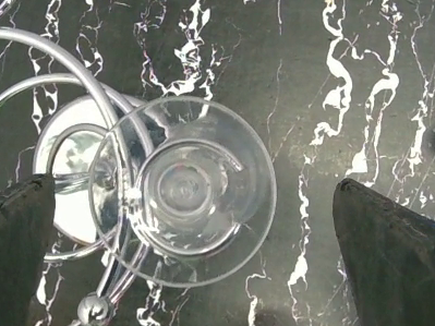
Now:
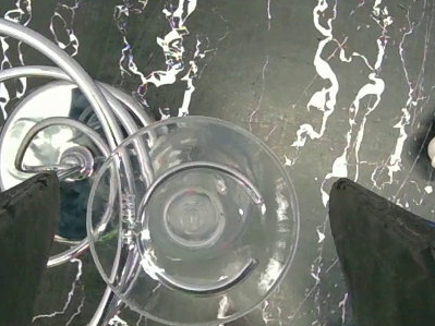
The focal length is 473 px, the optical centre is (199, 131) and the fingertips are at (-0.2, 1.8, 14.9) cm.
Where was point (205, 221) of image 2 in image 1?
[194, 193]
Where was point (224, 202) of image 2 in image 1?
[210, 174]
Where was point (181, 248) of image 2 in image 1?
[172, 216]
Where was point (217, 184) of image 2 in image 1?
[204, 158]
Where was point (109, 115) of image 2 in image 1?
[105, 101]
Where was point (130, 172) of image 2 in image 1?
[126, 150]
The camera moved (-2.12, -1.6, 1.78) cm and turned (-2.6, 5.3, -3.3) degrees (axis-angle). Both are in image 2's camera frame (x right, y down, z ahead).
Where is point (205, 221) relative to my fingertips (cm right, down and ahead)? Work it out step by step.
In image 1: (194, 193)
Lens distortion: small
With the camera's turn undone = (194, 193) rotated by (2.6, -5.3, 3.3) degrees = (147, 170)
Parallax in x = 147 − 205 = -58 px
Pixels from centre = 147 − 199 = -52 px
Depth = (focal length × move right − pixels from centre × move ahead) ÷ parallax = (473 × (-2.12) − (-52) × 1.78) ÷ (-58) = (-1002.76 − (-92.56)) ÷ (-58) = -910.2 ÷ (-58) = 15.7 cm
Right of the camera = (x − centre x) × depth ÷ focal length = (205 − 199) × 15.7 ÷ 473 = 0.2 cm
Down from the camera = (y − centre y) × depth ÷ focal length = (221 − 131) × 15.7 ÷ 473 = 3.0 cm
Offset = (right, down, depth) − fingertips = (0.2, 3.0, 15.7) − (-0.2, 1.8, 14.9) = (0.4, 1.2, 0.8) cm
Between the fingers? maybe
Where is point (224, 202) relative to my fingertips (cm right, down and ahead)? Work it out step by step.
In image 1: (210, 174)
Lens distortion: small
With the camera's turn undone = (210, 174) rotated by (2.6, -5.3, 3.3) degrees = (164, 152)
Parallax in x = 164 − 224 = -60 px
Pixels from centre = 164 − 199 = -35 px
Depth = (focal length × move right − pixels from centre × move ahead) ÷ parallax = (473 × (-2.12) − (-35) × 1.78) ÷ (-60) = (-1002.76 − (-62.3)) ÷ (-60) = -940.46 ÷ (-60) = 15.7 cm
Right of the camera = (x − centre x) × depth ÷ focal length = (224 − 199) × 15.7 ÷ 473 = 0.8 cm
Down from the camera = (y − centre y) × depth ÷ focal length = (202 − 131) × 15.7 ÷ 473 = 2.4 cm
Offset = (right, down, depth) − fingertips = (0.8, 2.4, 15.7) − (-0.2, 1.8, 14.9) = (1.0, 0.6, 0.8) cm
Between the fingers? yes
